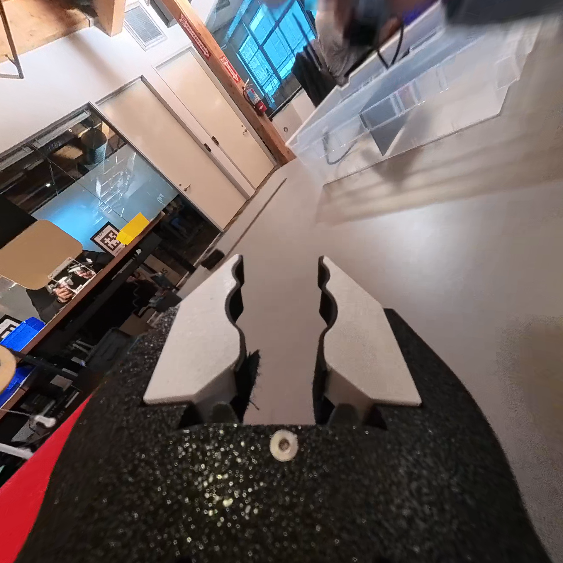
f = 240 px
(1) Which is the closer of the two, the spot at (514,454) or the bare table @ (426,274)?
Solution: the spot at (514,454)
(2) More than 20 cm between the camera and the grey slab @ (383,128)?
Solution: yes
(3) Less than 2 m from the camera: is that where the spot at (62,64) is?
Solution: no
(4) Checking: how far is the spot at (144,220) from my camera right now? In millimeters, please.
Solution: ~1826 mm
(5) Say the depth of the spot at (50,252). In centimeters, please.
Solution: ~128.8 cm
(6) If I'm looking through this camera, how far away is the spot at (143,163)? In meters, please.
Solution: ~3.632 m
